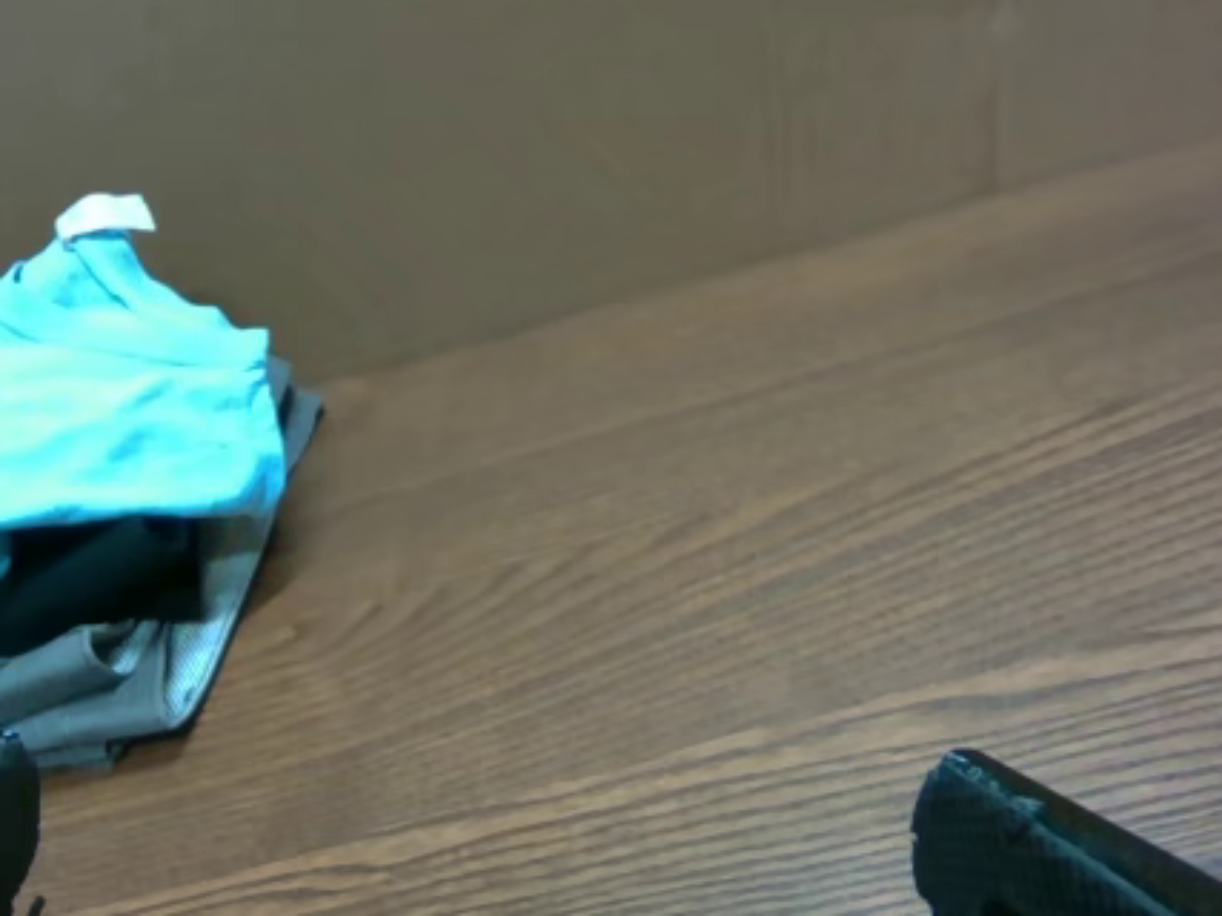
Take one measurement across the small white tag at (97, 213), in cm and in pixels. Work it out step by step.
Real span: about 4.3 cm
Edges: (57, 218), (148, 209)
Span in pixels = sqrt((148 - 57)^2 + (218 - 209)^2) = 91 px
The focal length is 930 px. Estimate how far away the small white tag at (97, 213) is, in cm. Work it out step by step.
Depth = focal length * real span / span in pixels = 930 * 4.3 / 91 = 43.9 cm
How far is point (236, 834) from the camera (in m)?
0.315
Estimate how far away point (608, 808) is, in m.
0.286
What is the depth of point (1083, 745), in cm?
26.2
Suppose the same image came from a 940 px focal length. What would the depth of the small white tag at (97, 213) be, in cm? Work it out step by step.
Depth = focal length * real span / span in pixels = 940 * 4.3 / 91 = 44.4 cm
